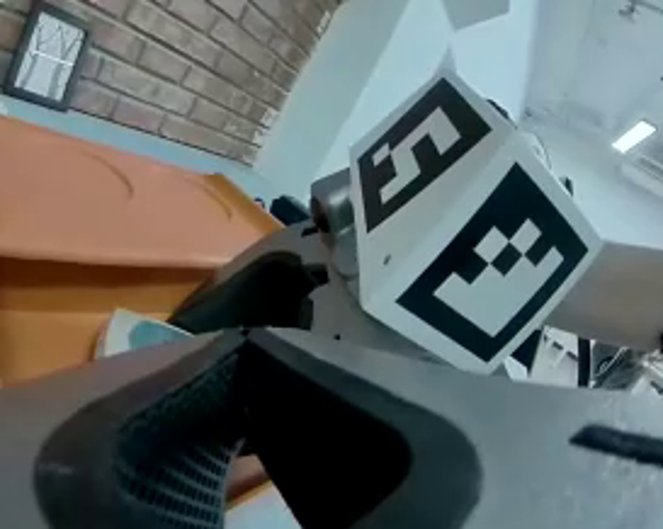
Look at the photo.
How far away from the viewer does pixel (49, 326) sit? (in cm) 16.4 centimeters
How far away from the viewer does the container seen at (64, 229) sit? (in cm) 14.3 centimeters
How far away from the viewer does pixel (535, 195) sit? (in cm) 10.5 centimeters
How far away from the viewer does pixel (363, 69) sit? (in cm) 85.9 centimeters
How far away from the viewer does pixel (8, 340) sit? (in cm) 13.9 centimeters
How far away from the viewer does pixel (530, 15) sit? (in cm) 234.6 centimeters
